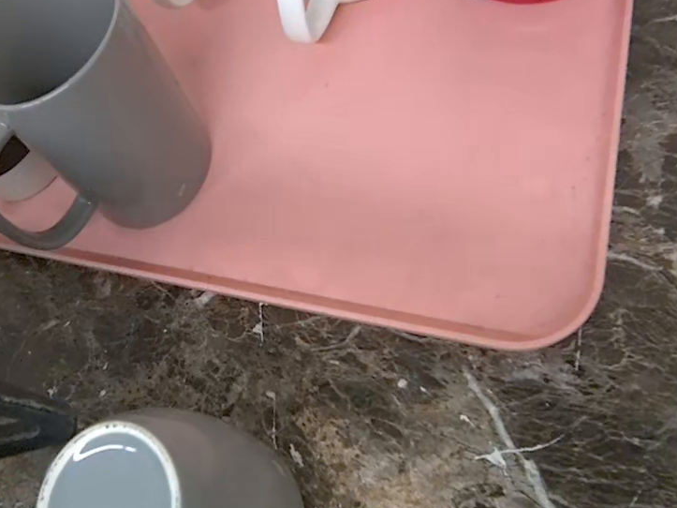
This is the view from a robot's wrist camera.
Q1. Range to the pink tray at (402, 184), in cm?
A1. approx. 32.3 centimetres

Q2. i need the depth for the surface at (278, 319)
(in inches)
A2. approx. 12.3 inches

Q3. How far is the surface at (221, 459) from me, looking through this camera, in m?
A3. approx. 0.214 metres

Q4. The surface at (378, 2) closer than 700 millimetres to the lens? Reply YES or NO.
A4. YES

